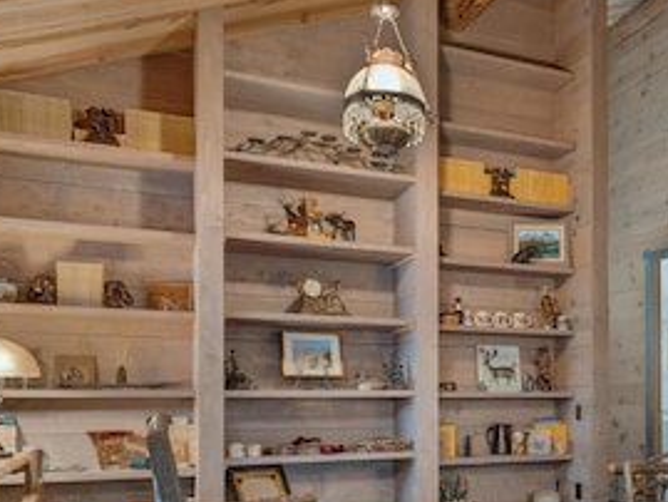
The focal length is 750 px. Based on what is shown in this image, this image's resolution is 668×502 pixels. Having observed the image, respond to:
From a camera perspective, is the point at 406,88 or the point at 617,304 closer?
the point at 406,88

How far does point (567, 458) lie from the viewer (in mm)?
4404

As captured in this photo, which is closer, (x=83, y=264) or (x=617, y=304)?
(x=83, y=264)

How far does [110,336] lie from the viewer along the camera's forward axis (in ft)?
14.2

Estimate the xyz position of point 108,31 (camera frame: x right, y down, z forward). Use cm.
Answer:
(-106, -103, 419)

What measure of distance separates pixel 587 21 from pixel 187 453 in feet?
11.8

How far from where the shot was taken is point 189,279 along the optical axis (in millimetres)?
4479

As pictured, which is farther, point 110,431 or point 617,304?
point 617,304

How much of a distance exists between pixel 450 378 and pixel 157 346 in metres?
1.72

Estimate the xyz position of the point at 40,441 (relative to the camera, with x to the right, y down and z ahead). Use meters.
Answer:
(-1.49, 1.02, 4.14)

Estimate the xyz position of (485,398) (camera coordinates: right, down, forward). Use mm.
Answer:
(966, 945, 4582)

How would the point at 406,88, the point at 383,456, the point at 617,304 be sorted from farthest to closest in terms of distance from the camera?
the point at 617,304 > the point at 383,456 > the point at 406,88

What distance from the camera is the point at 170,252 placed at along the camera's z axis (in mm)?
4497

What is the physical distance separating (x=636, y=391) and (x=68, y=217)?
15.4 ft

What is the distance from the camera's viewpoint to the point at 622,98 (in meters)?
6.95

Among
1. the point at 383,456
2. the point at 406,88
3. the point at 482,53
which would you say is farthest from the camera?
the point at 482,53

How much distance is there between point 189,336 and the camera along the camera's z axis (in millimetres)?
4399

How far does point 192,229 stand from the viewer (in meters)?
4.53

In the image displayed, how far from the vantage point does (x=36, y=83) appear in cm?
448

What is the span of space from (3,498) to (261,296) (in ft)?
5.59

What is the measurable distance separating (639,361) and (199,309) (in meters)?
4.11

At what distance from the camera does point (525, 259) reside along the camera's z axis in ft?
15.4

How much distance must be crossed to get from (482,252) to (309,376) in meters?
1.42
